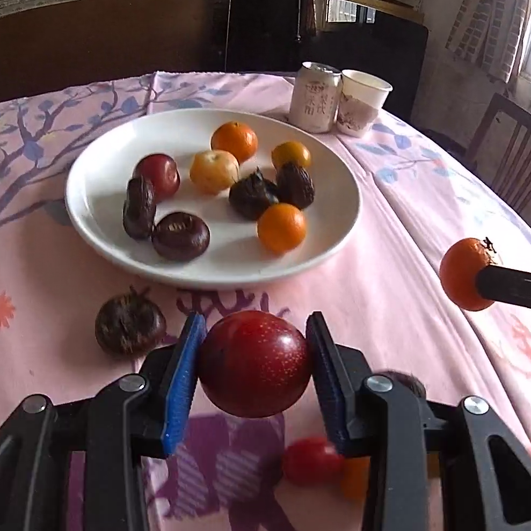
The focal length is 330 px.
Would a person carrying the white plate @ (235, 259) over to the paper cup have to move it toward the right or the left side of the photo? -> Right
The dark brown fruit @ (182, 234) is where the paper cup has to end up. Which way does it move, left or right? -> Left
Is the gripper opening of 0.9 inches too narrow to fit around the dark brown fruit @ (182, 234)? Yes or no? -> Yes
Which way must the orange @ (280, 223) move to reach the paper cup, left or right? -> Right
Estimate the width of the orange @ (280, 223): is it below 2.1 inches? Yes or no? -> Yes
